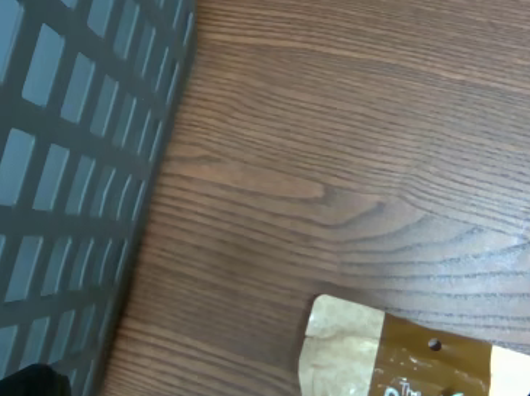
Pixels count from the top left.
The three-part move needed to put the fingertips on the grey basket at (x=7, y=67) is 86mm left, 53mm up and 79mm forward.
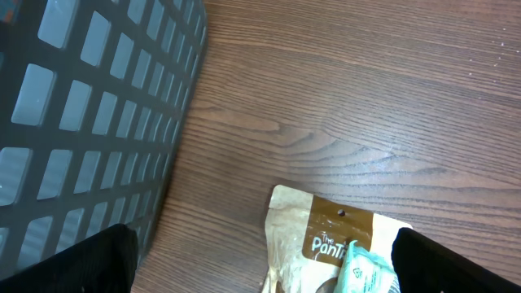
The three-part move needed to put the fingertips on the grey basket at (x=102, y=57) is 86mm left, 53mm up and 79mm forward.
